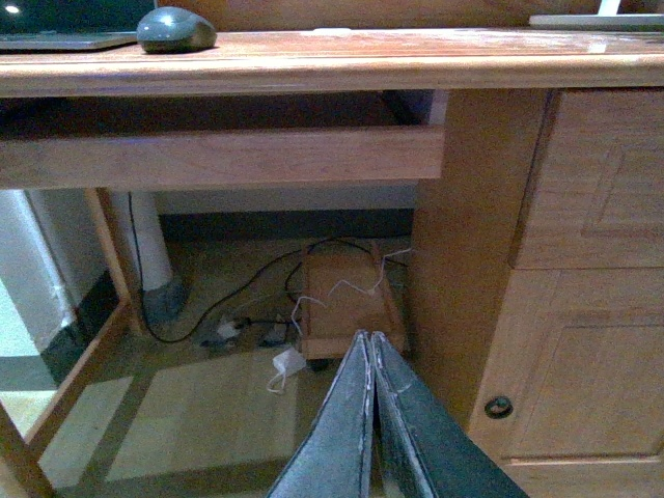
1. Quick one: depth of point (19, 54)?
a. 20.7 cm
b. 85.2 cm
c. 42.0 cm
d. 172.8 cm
c.
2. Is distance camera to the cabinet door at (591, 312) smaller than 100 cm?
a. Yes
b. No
a.
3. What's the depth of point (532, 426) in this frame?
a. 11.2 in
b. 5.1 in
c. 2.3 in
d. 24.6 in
d.
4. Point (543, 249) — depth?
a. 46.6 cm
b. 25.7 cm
a.
